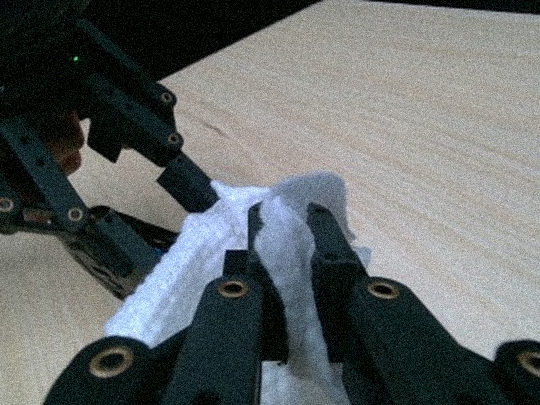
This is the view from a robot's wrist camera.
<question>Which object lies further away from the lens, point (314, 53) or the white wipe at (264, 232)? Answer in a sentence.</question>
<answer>Point (314, 53) sits farther back.</answer>
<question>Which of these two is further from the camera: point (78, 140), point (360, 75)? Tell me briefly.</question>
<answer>point (360, 75)</answer>
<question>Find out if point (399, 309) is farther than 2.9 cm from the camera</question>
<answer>yes</answer>
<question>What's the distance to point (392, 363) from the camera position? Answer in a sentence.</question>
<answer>That's 5.3 cm.</answer>
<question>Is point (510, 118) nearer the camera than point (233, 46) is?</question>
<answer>yes</answer>
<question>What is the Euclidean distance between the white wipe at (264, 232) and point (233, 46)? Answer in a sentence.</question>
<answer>That's roughly 50.8 cm.</answer>
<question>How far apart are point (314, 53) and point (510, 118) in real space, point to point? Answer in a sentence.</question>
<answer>I'd say 24.0 cm.</answer>
